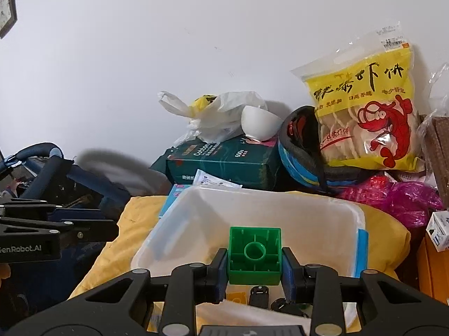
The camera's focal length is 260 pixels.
<question>Estimate the distance from the camera to the green building block at (254, 256). Tell me briefly.</question>
<answer>The green building block at (254, 256) sits about 13.1 centimetres away.</answer>
<question>Check whether the width of the green building block at (254, 256) is under 1 centimetre.</question>
<answer>no</answer>
